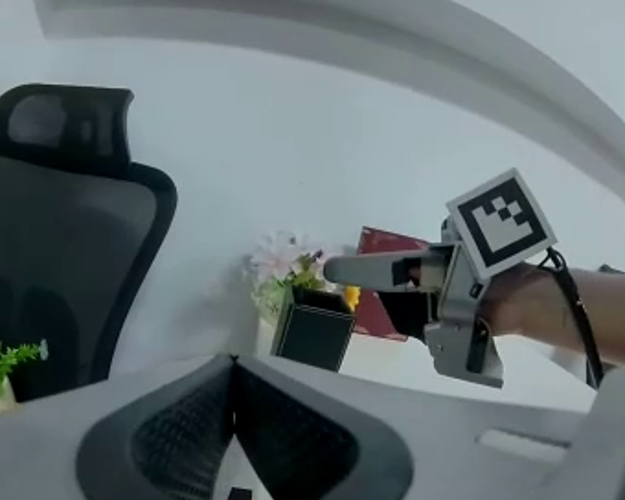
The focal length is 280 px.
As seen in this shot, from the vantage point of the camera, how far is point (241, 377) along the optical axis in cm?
9.9

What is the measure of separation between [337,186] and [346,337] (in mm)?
365

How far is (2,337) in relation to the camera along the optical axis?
30.3 cm

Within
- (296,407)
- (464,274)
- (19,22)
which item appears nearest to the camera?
(296,407)

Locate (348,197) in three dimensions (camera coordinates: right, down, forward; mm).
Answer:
(82, -116, 631)

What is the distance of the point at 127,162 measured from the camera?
1.246ft

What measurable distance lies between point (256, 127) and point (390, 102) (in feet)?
1.05

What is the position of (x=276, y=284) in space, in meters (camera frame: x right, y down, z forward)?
(-0.058, 0.057, 0.457)

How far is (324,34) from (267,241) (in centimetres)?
50.4

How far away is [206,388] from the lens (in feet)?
0.28

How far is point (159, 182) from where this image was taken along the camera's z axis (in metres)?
0.42

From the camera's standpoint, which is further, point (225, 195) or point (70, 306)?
point (225, 195)

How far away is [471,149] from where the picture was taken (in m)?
0.68

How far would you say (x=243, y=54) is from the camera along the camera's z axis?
0.52 m

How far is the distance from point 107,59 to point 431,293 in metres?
0.78

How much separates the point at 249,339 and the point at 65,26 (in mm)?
959

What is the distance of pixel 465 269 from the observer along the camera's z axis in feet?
0.69

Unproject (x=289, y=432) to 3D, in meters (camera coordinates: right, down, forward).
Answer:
(-0.005, 0.058, 0.081)

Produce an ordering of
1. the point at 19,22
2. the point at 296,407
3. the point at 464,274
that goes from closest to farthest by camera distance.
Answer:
1. the point at 296,407
2. the point at 464,274
3. the point at 19,22

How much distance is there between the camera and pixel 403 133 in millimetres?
631

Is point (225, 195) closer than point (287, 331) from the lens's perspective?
No

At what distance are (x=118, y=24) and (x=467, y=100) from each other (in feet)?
2.96

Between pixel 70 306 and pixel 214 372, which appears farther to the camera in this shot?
pixel 70 306
